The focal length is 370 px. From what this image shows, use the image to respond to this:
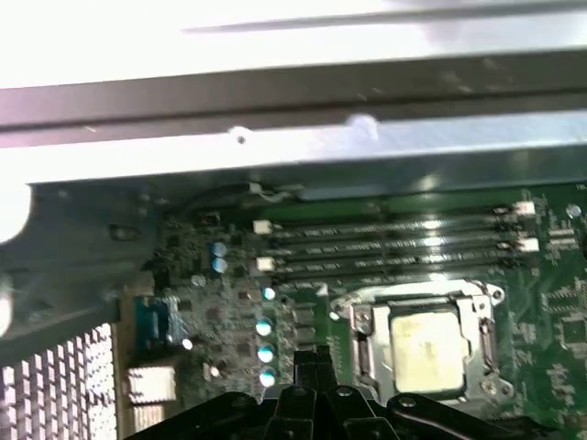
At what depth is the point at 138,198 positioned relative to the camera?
146 millimetres

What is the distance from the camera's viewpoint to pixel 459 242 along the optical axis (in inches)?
8.45

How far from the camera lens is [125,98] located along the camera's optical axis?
6.7cm

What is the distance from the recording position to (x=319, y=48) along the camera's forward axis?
208 mm

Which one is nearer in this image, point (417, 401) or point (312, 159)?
point (312, 159)

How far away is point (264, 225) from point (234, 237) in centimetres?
2.7

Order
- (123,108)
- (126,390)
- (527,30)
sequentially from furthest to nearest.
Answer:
(527,30)
(126,390)
(123,108)

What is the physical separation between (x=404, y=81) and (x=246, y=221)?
158mm

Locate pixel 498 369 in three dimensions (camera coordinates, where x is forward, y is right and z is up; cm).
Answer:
(20.9, 12.0, -8.5)

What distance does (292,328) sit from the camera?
0.21 metres

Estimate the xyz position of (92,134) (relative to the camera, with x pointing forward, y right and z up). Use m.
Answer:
(0.067, -0.037, 0.017)

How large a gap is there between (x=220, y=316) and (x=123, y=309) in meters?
0.05

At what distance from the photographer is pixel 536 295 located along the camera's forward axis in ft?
0.71

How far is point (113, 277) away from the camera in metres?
0.14

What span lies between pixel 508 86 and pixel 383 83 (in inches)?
0.93

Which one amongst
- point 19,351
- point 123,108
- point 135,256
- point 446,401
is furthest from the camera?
point 446,401

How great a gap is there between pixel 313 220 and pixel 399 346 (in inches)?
3.43

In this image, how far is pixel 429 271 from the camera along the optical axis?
8.42 inches

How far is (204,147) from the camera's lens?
0.220 feet

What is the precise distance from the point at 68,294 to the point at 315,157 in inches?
3.81

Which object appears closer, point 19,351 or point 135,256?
point 19,351

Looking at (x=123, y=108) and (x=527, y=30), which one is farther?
(x=527, y=30)

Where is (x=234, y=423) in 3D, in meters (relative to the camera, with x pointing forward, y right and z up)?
(0.101, -0.016, -0.056)
